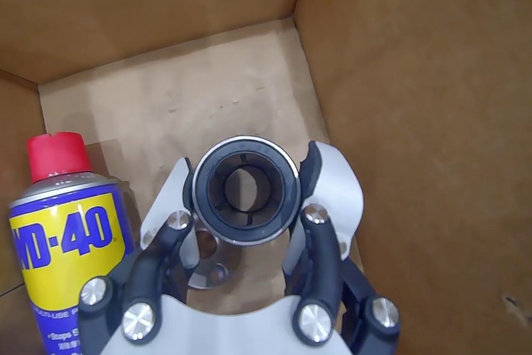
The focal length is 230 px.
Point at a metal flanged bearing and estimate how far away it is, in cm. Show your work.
Position in the image: (246, 226)
Edges: (213, 147), (279, 234)
Apparent span = sqrt((279 - 213)**2 + (234 - 147)**2) = 109 px
Physical span ~ 4.9 cm
Depth = focal length * physical span / apparent span = 230 * 4.9 / 109 = 10.3 cm
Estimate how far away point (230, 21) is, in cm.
16.7
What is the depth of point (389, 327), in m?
0.061
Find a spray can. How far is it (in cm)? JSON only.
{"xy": [64, 224], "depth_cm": 12.2}
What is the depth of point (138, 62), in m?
0.181
